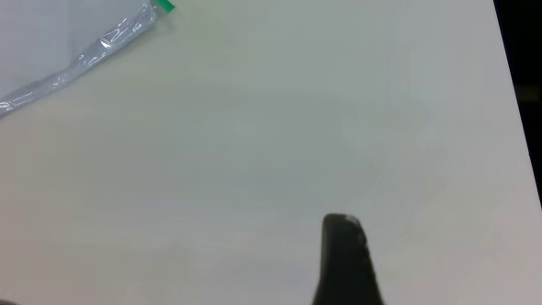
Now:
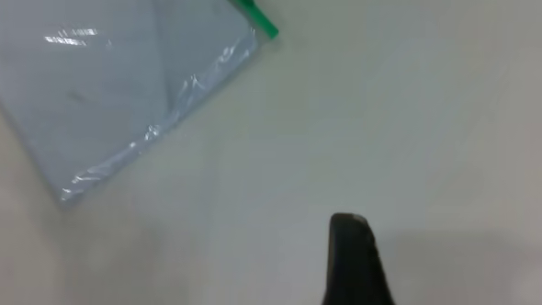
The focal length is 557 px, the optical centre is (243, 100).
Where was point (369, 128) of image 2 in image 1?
[243, 79]
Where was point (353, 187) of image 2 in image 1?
[228, 121]
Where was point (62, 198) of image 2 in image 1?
out of view
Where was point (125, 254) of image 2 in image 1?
[14, 173]
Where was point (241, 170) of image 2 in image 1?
[132, 107]
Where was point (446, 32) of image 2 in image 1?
[304, 18]
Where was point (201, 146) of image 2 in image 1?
[98, 88]
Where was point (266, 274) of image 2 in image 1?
[148, 187]
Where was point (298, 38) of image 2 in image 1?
[189, 14]
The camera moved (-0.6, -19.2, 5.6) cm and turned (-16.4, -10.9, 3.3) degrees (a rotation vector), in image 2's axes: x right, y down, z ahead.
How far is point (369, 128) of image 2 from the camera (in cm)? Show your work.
Same point in image 1: (243, 79)
Lens distortion: small
Corrected for the turn = (243, 79) rotated by (16.4, 10.9, -3.3) degrees = (348, -93)
Disparity in y = -93 - 128 = -221 px
Pixels from centre = -93 - 100 = -193 px
Depth = (focal length * move down - pixels from centre * move ahead) / disparity = (557 * (-19.2) - (-193) * 5.6) / (-221) = (-10694.4 - (-1080.8)) / (-221) = -9613.6 / (-221) = 43.5 cm
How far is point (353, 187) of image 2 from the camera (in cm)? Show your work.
Same point in image 1: (228, 121)
Lens distortion: small
Corrected for the turn = (228, 121) rotated by (16.4, 10.9, -3.3) degrees = (333, -45)
Disparity in y = -45 - 187 = -232 px
Pixels from centre = -45 - 100 = -145 px
Depth = (focal length * move down - pixels from centre * move ahead) / disparity = (557 * (-19.2) - (-145) * 5.6) / (-232) = (-10694.4 - (-812)) / (-232) = -9882.4 / (-232) = 42.6 cm
